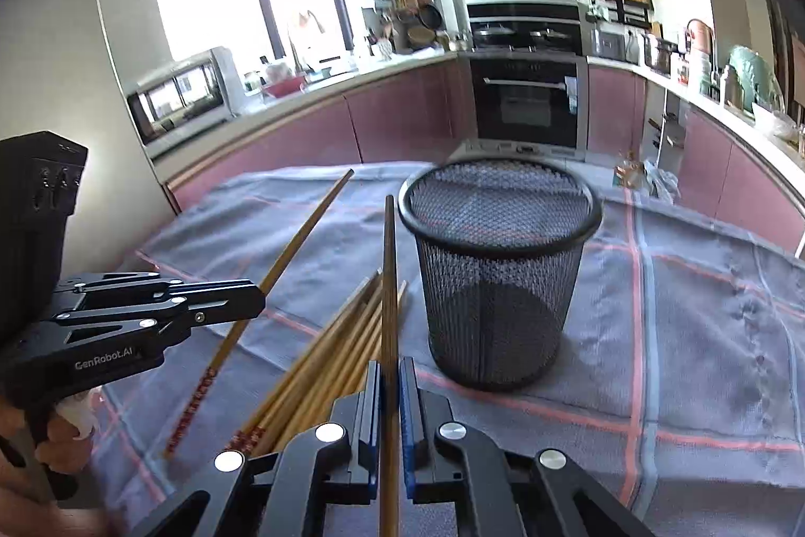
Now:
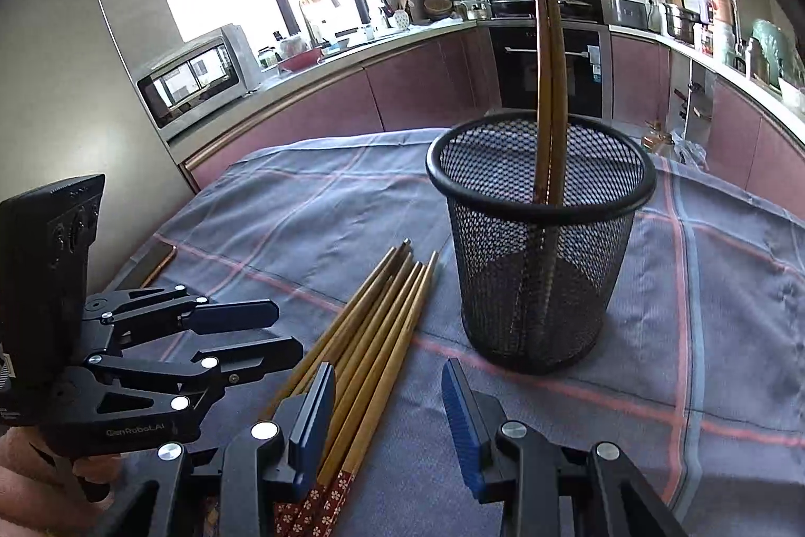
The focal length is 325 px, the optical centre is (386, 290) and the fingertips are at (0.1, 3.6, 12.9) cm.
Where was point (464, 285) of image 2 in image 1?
[430, 312]
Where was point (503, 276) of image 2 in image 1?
[463, 304]
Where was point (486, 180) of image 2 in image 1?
[456, 216]
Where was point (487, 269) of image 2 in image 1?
[449, 298]
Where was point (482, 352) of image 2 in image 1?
[447, 373]
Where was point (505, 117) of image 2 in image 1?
[472, 159]
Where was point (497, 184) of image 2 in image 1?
[467, 220]
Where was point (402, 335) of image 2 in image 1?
[374, 356]
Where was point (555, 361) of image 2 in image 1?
[514, 379]
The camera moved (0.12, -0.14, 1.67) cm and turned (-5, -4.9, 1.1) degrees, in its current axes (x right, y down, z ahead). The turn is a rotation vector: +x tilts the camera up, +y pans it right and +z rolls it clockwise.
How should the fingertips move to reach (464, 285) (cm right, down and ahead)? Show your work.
Match in image 1: (430, 312)
Lens distortion: small
Without the rotation = (430, 312) rotated by (5, 4.9, -1.1) degrees = (459, 283)
Shift in x = 459 − 464 = -5 px, too small to triangulate
Estimated depth ≈ 14.4 cm
Right of the camera = (x − centre x) × depth / focal length = (464 − 386) × 14.4 / 325 = 3.5 cm
Down from the camera = (y − centre y) × depth / focal length = (285 − 290) × 14.4 / 325 = -0.2 cm
From the fingertips = (right, down, depth) − fingertips = (3.5, -0.2, 14.4) − (0.1, 3.6, 12.9) = (3.4, -3.8, 1.5) cm
Would closing now pinch that exact spot? no
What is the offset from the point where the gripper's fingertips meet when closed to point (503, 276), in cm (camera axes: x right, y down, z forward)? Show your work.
Match in image 1: (463, 304)
Lens distortion: too large to triangulate
Estimated depth ≈ 11.0 cm
Right of the camera = (x − centre x) × depth / focal length = (503 − 386) × 11.0 / 325 = 4.0 cm
Down from the camera = (y − centre y) × depth / focal length = (276 − 290) × 11.0 / 325 = -0.5 cm
From the fingertips = (right, down, depth) − fingertips = (4.0, -0.5, 11.0) − (0.1, 3.6, 12.9) = (3.9, -4.1, -1.9) cm
Would closing now pinch that exact spot? no
